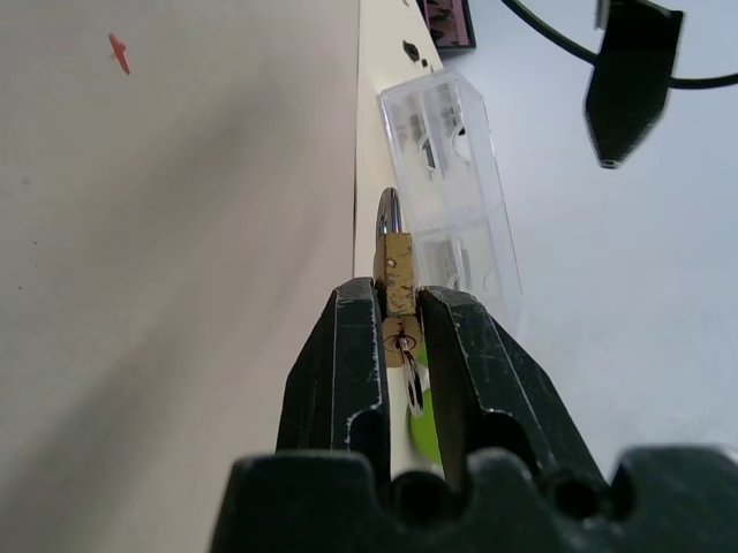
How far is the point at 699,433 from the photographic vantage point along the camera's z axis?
0.53m

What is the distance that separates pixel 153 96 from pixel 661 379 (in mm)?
625

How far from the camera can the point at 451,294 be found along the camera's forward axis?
0.09m

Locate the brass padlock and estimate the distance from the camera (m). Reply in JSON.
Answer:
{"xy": [397, 278], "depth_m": 0.103}

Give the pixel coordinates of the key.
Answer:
(413,388)

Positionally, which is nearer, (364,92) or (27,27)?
(27,27)

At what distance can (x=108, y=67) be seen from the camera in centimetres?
16.4

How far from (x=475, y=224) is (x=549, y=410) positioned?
0.42 meters

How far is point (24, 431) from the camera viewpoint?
0.396 feet

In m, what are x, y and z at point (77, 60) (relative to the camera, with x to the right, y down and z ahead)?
(-0.096, -0.073, 0.152)

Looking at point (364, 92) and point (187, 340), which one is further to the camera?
point (364, 92)

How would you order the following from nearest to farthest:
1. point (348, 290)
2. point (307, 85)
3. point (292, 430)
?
point (292, 430), point (348, 290), point (307, 85)

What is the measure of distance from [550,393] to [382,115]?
458 mm

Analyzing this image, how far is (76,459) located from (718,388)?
0.66 m

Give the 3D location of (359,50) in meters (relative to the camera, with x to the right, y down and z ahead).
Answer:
(-0.004, -0.239, 0.478)

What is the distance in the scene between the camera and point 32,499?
122mm

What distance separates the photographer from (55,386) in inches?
5.10

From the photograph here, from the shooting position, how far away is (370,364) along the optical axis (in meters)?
0.07

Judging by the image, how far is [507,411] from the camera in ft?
0.20
